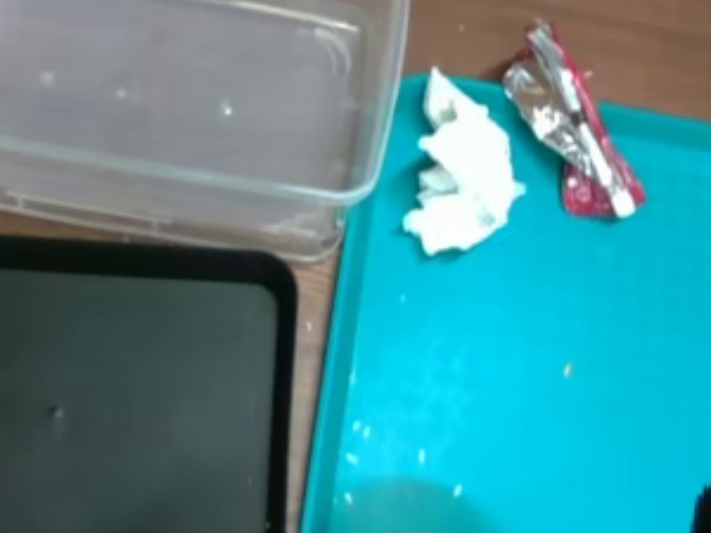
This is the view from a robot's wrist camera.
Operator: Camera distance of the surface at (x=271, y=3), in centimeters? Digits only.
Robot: 52.4
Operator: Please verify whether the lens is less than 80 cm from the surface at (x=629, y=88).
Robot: Yes
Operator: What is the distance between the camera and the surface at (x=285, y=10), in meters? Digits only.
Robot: 0.526
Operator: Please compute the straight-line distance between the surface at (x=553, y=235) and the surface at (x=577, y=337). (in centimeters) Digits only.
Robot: 6.7
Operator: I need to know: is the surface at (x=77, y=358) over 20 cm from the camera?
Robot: Yes
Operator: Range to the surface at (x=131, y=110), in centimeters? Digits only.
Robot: 49.6
